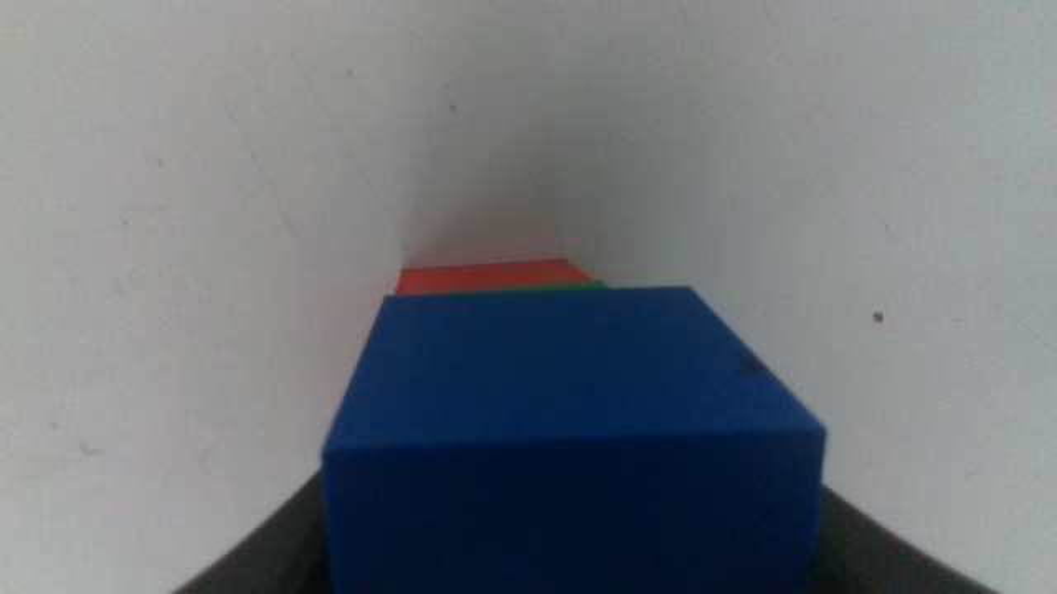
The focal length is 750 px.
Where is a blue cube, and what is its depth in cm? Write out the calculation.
Pixel: (573, 446)
Edge pixels: (327, 440), (824, 440)
Size in pixels = 824 - 327 = 497 px
Physical size: about 5.9 cm
Depth = focal length * physical size / size in pixels = 750 * 5.9 / 497 = 8.9 cm
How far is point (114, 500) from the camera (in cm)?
22.5
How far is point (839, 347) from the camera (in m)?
0.234
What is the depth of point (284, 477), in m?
0.228
